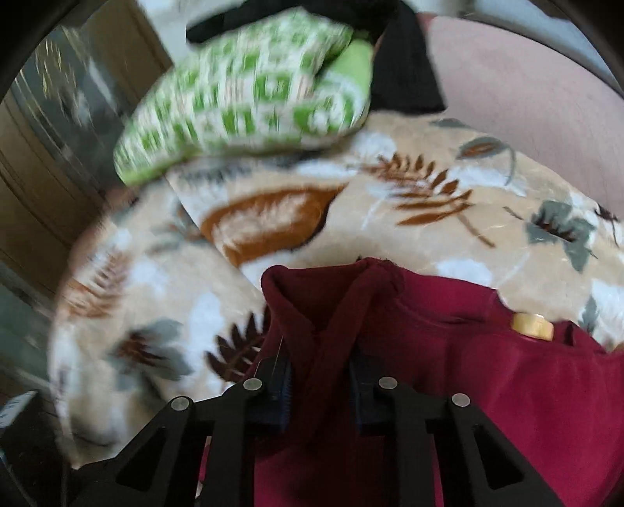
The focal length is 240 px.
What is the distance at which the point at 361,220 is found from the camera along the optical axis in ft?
0.658

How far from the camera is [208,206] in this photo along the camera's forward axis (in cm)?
27.1

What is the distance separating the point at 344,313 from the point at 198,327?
156 mm

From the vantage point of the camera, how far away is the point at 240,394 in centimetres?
7.1

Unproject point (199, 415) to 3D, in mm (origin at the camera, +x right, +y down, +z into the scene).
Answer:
(-38, 46, 64)

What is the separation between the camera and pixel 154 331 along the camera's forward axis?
21.4cm

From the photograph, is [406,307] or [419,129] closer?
[406,307]

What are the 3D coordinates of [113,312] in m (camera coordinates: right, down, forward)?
(-0.275, 0.051, 0.243)

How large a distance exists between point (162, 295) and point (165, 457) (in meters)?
0.240

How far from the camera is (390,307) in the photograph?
140 millimetres

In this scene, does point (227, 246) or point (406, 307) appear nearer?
point (406, 307)

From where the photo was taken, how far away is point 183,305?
222 millimetres

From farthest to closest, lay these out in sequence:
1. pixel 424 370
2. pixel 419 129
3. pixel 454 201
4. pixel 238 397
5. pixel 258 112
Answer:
pixel 419 129
pixel 258 112
pixel 454 201
pixel 424 370
pixel 238 397

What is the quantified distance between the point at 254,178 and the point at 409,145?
0.193m

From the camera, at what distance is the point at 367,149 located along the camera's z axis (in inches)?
10.66

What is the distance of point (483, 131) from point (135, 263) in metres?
0.497

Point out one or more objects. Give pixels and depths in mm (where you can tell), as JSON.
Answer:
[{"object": "blanket", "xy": [390, 218], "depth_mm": 189}, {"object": "green-and-white patterned pillow", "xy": [250, 98], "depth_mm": 198}, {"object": "wooden wall", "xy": [51, 187]}]

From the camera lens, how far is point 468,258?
0.159m
